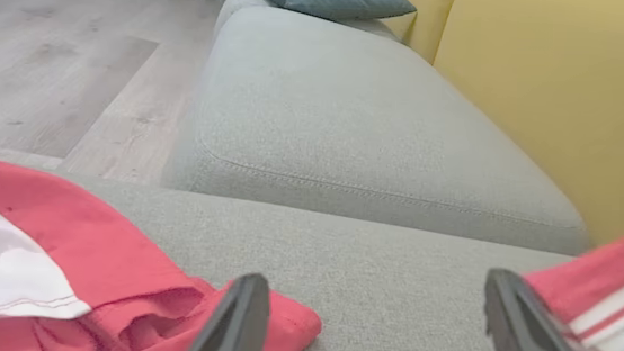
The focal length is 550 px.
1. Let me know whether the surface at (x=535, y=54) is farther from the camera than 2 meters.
nope
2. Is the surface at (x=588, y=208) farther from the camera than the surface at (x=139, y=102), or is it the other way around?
Probably the surface at (x=139, y=102).
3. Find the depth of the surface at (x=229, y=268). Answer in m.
About 0.351 meters.
